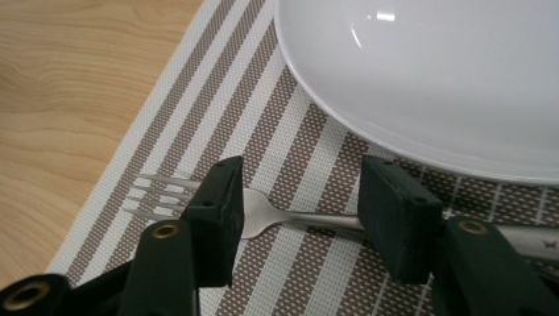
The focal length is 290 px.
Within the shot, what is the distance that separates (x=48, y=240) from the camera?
0.548ft

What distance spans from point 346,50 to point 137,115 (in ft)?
0.43

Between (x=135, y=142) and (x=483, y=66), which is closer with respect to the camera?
(x=483, y=66)

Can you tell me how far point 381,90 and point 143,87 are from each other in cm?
14.8

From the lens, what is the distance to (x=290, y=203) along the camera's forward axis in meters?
0.13

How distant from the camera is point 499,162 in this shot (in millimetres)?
94

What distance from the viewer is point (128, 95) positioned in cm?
18.8

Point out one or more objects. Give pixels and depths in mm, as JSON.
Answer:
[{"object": "fork", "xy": [264, 215], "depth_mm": 128}, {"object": "white plate", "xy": [450, 73], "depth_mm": 122}, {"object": "striped placemat", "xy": [218, 99], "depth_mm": 162}]

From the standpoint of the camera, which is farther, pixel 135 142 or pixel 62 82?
pixel 62 82

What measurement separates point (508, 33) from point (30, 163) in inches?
11.18

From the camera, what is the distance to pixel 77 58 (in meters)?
0.22

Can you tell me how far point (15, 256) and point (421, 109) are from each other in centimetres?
23.7

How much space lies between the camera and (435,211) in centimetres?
6.7

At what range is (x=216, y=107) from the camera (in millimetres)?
161

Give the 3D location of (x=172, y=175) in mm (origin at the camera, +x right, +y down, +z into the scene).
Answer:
(-58, 10, 154)

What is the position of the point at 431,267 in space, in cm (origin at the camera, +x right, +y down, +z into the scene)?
(3.8, 2.7, 7.0)

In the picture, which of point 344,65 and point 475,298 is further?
point 344,65

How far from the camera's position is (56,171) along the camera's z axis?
7.30 inches
